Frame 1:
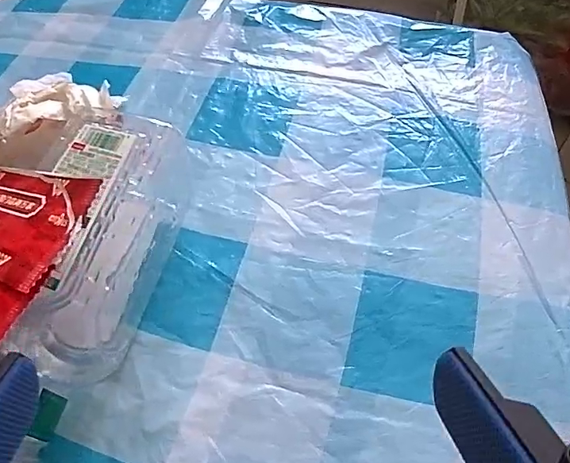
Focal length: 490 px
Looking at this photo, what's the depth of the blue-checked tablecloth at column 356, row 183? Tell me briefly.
Somewhere near 24.9 centimetres.
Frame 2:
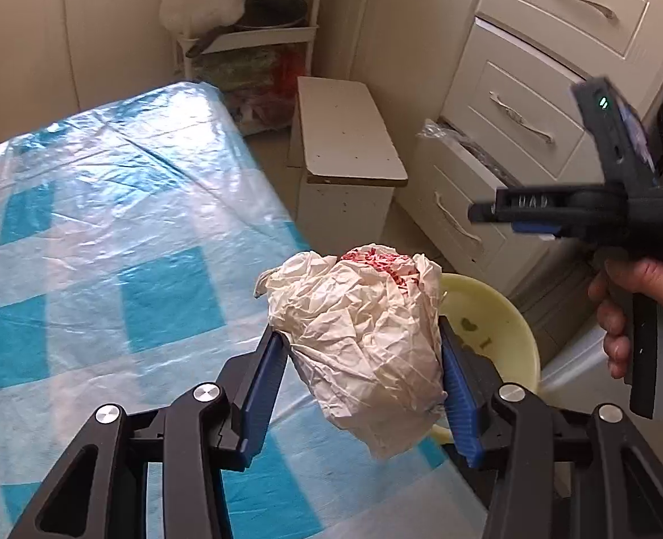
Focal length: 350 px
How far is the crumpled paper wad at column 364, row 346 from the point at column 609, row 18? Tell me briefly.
My estimate is 50.3 centimetres.
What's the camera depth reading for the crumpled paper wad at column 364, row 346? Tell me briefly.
Its depth is about 9.4 centimetres.
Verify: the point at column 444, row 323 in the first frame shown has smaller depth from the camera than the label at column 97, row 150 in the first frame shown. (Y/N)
N
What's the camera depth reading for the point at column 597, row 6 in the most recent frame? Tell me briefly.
25.0 centimetres, roughly.
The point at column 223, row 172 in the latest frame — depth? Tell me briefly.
Close to 23.9 centimetres.
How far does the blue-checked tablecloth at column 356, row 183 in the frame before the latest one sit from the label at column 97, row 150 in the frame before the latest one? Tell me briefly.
They're about 13.1 centimetres apart.
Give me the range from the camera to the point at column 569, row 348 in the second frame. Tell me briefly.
Maybe 55.9 centimetres.
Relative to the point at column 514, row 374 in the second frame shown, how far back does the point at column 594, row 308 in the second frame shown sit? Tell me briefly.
It's 37.4 centimetres deeper.
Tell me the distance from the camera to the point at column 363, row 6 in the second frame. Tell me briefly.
Somewhere near 66.0 centimetres.
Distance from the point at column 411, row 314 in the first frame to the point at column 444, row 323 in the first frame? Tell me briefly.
Around 1.6 centimetres.
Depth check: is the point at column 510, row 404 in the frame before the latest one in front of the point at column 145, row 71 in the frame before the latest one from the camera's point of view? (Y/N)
Y
